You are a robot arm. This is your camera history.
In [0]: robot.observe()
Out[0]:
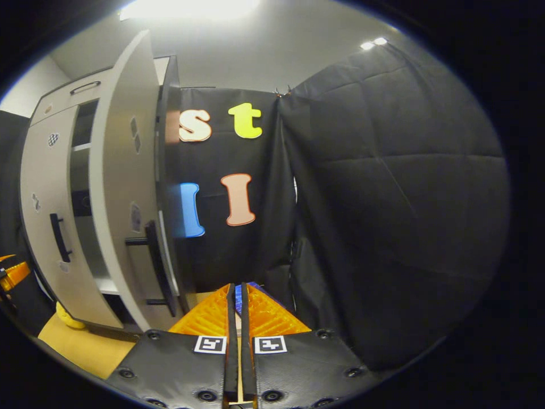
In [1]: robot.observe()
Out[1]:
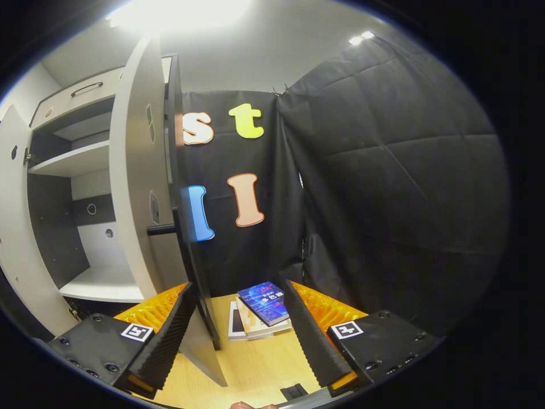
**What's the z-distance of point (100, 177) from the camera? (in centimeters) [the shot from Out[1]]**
43.8

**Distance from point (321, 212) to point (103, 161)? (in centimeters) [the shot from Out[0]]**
87.8

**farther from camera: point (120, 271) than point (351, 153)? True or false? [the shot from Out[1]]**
false

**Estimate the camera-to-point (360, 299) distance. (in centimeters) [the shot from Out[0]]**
64.6

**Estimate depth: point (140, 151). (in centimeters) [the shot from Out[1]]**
13.4

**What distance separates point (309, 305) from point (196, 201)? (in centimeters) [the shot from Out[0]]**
94.7

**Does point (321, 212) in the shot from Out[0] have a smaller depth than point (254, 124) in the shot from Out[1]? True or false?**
true

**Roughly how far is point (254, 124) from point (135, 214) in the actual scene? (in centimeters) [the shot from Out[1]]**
107.6

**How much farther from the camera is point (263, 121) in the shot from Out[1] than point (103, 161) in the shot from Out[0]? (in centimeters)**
95.4

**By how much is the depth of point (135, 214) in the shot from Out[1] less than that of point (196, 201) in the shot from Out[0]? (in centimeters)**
76.9

